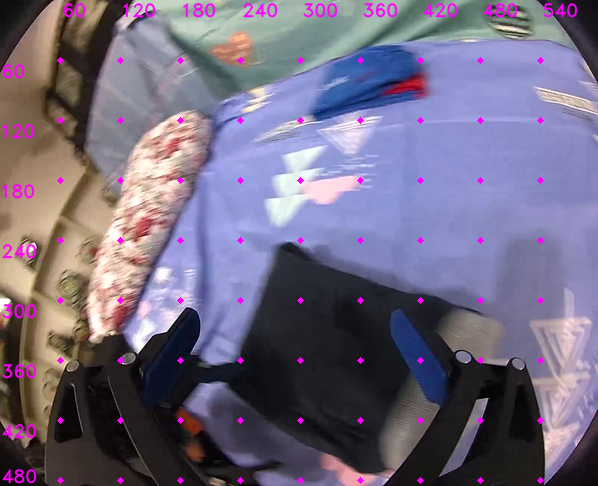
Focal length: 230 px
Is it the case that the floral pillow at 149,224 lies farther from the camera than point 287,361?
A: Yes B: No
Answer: A
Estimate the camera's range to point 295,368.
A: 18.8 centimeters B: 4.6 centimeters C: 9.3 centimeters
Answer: A
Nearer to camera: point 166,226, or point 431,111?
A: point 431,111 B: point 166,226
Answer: A
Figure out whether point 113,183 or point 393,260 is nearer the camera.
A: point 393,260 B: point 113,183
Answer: A
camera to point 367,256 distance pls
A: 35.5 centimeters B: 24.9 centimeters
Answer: B
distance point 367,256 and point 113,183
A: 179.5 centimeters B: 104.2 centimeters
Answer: A
